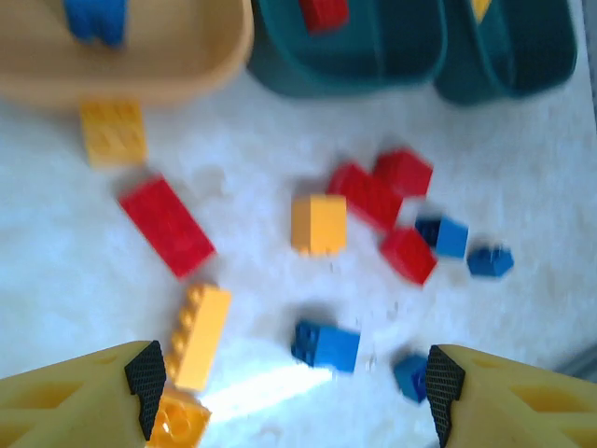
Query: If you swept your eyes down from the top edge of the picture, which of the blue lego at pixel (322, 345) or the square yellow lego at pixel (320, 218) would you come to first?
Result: The square yellow lego
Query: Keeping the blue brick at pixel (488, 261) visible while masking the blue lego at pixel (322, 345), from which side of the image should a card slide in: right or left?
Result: Left
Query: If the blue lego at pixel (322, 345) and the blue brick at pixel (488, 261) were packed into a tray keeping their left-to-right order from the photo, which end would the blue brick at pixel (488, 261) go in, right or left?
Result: Right
